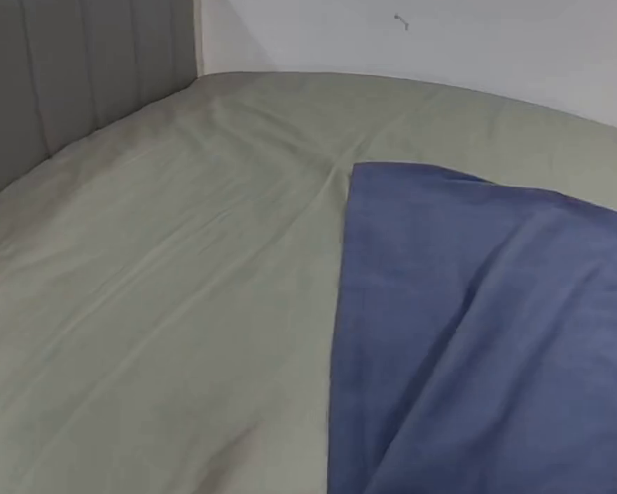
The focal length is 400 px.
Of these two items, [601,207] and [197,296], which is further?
[601,207]

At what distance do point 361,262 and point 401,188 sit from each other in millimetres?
153

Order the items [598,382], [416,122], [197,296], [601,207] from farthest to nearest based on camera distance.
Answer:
[416,122], [601,207], [197,296], [598,382]

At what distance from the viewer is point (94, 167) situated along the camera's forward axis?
1.834 feet

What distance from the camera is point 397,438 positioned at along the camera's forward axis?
0.191 meters

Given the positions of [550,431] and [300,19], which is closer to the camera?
[550,431]

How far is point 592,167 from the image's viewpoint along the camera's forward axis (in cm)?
57.2

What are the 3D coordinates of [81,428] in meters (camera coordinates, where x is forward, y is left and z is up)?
(0.204, 0.144, -0.099)

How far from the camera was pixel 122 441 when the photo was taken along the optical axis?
0.646 feet

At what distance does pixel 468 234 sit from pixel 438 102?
572mm

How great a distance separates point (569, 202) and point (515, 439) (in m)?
0.371

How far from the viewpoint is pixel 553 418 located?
189 millimetres

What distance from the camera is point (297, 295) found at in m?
0.294

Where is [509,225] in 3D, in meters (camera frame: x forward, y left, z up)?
(0.380, -0.206, 0.029)

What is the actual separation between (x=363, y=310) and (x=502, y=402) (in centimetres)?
11.6

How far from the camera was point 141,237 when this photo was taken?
0.375 meters

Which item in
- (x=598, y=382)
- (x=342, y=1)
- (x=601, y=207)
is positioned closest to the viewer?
(x=598, y=382)

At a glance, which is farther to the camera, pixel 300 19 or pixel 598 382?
pixel 300 19

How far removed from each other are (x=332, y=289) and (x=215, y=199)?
0.643 ft

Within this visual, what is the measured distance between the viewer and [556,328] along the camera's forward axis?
0.255 m

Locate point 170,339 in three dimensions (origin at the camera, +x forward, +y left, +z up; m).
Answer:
(0.262, 0.097, -0.059)

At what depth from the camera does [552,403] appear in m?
0.199

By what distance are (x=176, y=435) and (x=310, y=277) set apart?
15.7 cm
